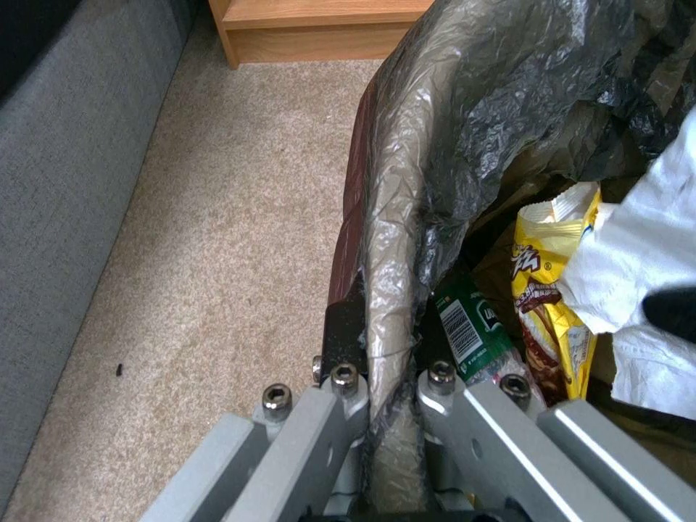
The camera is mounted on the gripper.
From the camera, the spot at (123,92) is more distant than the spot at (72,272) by nine centimetres.
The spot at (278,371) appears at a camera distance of forty-one centimetres.
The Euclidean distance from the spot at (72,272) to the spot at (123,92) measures twenty-two centimetres.
